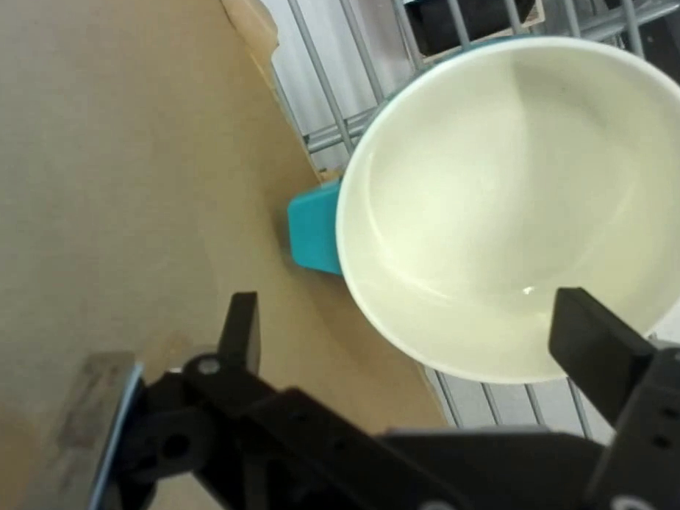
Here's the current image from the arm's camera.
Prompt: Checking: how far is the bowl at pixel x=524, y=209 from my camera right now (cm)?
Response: 22.3 cm

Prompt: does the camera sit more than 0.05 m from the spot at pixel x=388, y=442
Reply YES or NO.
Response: YES

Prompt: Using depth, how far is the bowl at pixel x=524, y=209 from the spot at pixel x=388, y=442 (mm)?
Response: 149 mm

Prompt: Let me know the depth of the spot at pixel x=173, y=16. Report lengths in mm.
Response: 191 mm

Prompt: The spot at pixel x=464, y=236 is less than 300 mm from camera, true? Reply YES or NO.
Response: YES

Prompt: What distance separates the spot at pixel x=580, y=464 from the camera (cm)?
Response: 9.2 cm

